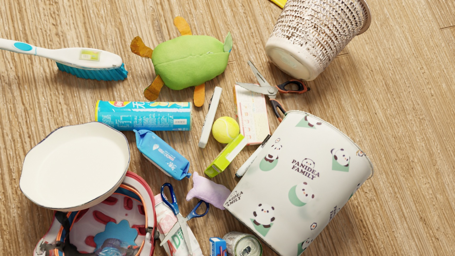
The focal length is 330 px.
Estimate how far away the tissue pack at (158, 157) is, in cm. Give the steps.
Edges: (132, 130), (190, 176)
True span ≈ 16.4 cm
Span in the image = √((190 − 132)² + (176 − 130)²) = 74 px
Depth = focal length × true span ÷ span in the image = 330 × 16.4 ÷ 74 = 73.1 cm
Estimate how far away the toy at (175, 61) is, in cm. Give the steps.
Edges: (130, 47), (232, 47)
True span ≈ 24.9 cm
Span in the image = 232 − 130 = 102 px
Depth = focal length × true span ÷ span in the image = 330 × 24.9 ÷ 102 = 80.6 cm
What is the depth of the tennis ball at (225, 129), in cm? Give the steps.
Edges: (211, 129), (239, 129)
True span ≈ 6.8 cm
Span in the image = 239 − 211 = 28 px
Depth = focal length × true span ÷ span in the image = 330 × 6.8 ÷ 28 = 80.1 cm
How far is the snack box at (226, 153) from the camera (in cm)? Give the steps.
Edges: (243, 136), (208, 176)
True span ≈ 11.9 cm
Span in the image = √((243 − 208)² + (176 − 136)²) = 53 px
Depth = focal length × true span ÷ span in the image = 330 × 11.9 ÷ 53 = 74.1 cm
